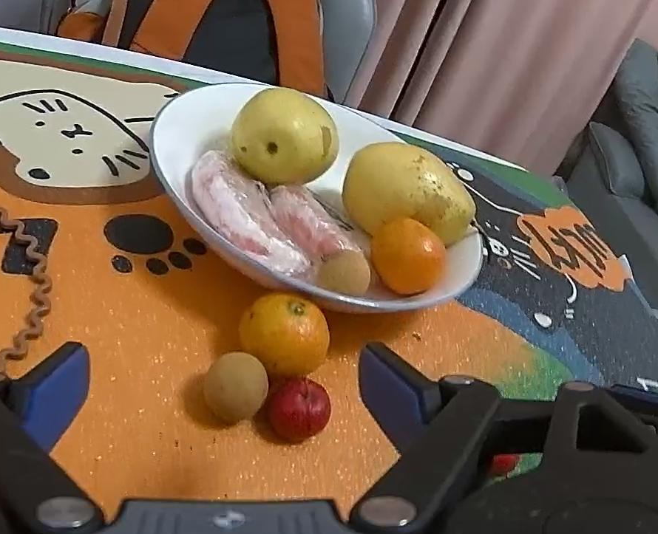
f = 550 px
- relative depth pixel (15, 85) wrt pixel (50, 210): 6.9 cm.
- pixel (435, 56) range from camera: 160.5 cm.
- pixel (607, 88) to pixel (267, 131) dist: 206.9 cm.
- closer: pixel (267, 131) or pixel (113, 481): Pixel (113, 481).
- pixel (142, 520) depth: 5.8 cm.
